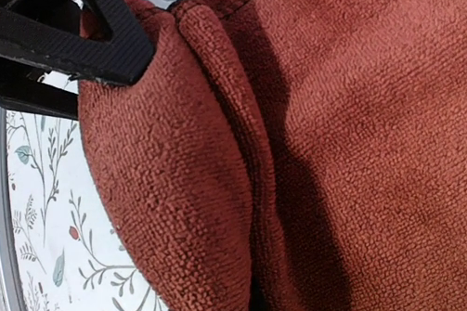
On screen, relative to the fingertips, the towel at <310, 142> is higher.
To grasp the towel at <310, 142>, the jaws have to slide right.
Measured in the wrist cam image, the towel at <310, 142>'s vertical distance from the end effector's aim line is 4.4 cm up.
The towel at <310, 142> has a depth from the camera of 9.0 cm.
